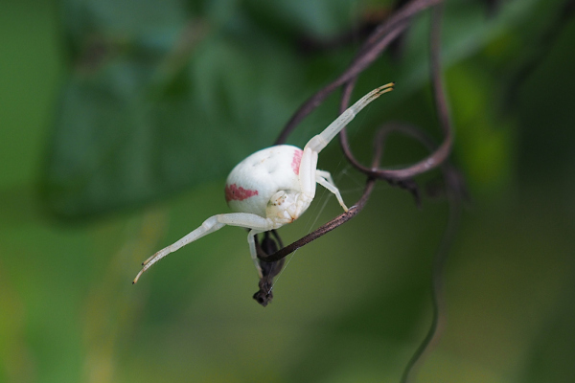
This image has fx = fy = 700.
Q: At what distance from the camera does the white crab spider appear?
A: I'd estimate 0.054 m.
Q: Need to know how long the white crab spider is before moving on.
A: That's around 0.025 m.
